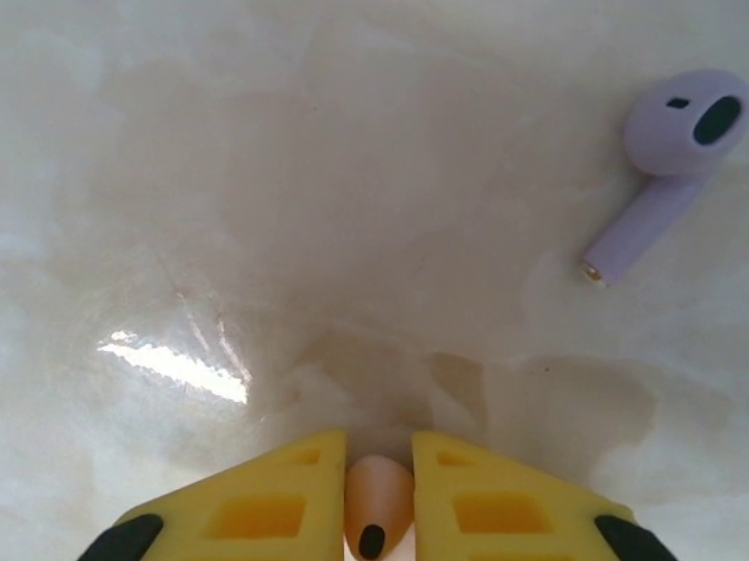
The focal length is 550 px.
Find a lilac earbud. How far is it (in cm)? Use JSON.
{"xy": [675, 149], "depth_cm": 7.0}
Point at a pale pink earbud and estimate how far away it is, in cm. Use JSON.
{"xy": [377, 513], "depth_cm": 8.3}
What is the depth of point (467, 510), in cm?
7.1
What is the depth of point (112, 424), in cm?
9.3
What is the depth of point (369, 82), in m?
0.079
